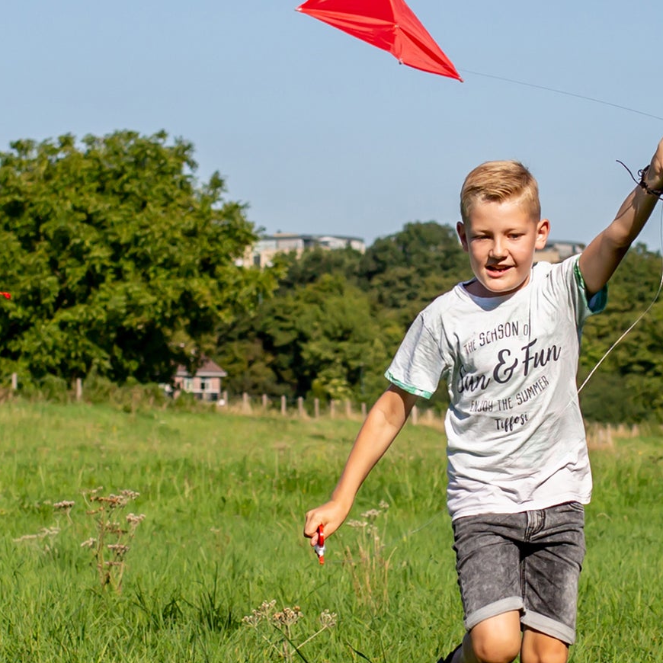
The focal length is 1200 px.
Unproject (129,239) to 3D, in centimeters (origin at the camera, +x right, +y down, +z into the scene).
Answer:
(-778, -354, 4656)

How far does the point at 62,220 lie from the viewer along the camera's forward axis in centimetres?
4547

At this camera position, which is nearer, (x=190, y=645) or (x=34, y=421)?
(x=190, y=645)

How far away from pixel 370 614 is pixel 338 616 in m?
0.21

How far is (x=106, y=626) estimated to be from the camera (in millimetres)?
5357

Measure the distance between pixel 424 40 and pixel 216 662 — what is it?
2485mm

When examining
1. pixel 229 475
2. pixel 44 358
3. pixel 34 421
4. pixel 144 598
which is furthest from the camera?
pixel 44 358

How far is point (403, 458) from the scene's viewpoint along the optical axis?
14.3 m

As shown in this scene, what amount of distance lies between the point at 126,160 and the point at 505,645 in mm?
48542

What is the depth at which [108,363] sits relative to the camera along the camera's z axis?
46.7 metres

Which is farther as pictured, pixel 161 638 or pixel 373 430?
pixel 161 638

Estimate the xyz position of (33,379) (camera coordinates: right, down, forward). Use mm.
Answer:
(-11359, 1823, 45959)

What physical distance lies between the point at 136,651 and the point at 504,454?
2.00 metres

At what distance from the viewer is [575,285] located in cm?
380

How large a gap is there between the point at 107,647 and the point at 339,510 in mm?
1692

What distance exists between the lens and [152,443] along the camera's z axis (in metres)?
18.9

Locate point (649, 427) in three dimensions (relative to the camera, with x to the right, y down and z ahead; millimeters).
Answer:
(14451, 4379, 53767)

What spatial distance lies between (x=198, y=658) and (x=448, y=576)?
2537 millimetres

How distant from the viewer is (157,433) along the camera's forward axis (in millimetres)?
25388

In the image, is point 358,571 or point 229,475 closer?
point 358,571

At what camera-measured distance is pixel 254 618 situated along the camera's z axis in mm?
4918

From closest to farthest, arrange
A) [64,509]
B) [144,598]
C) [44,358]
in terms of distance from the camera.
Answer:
[144,598] < [64,509] < [44,358]

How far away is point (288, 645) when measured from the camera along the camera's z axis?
4.68m
